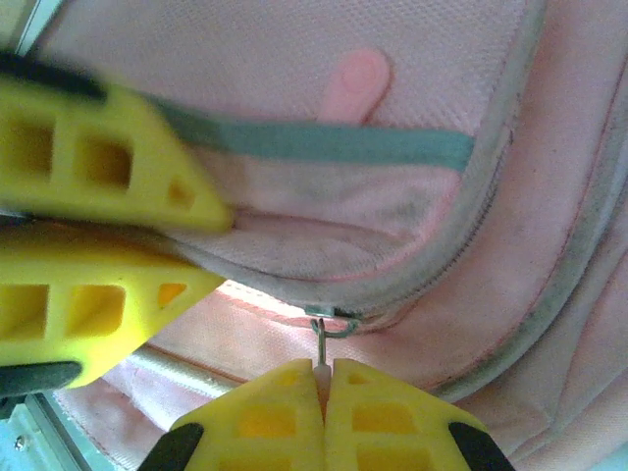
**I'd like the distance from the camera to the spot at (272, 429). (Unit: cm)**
It's 6.7 cm away.

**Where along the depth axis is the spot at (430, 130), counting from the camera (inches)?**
3.5 in from the camera.

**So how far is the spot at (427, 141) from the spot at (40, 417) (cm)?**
Around 36.5 cm.

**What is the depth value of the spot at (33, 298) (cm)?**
Approximately 7.2 cm.

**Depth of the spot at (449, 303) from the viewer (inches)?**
About 3.8 in.

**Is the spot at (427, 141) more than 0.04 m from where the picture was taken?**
Yes.

